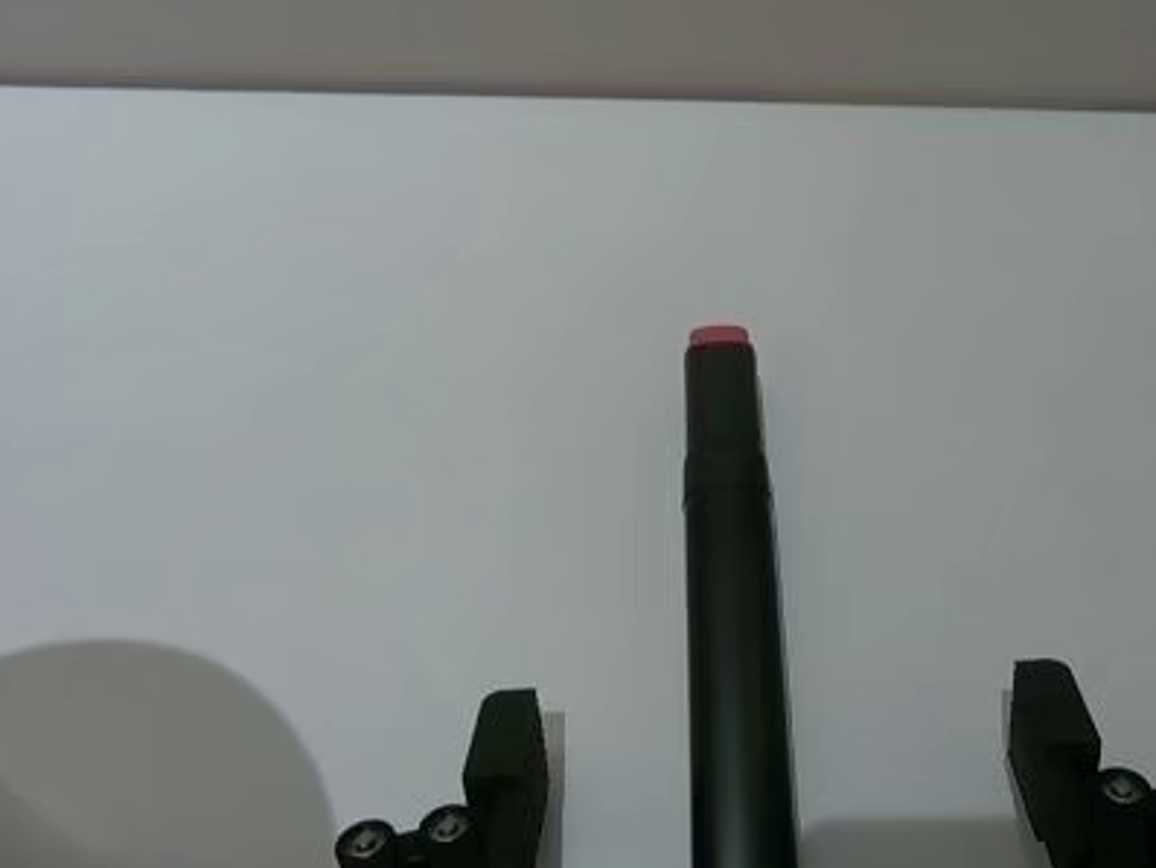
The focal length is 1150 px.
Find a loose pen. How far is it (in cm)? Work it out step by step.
Location: (732, 607)
Endpoints: (689, 641), (782, 636)
Span in pixels = √((782 − 689)² + (641 − 636)²) = 93 px
Actual span ≈ 1.5 cm
Depth = focal length × actual span / span in pixels = 1150 × 1.5 / 93 = 18.5 cm
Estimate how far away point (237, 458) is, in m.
0.219
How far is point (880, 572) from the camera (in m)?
0.210
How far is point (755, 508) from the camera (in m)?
0.194
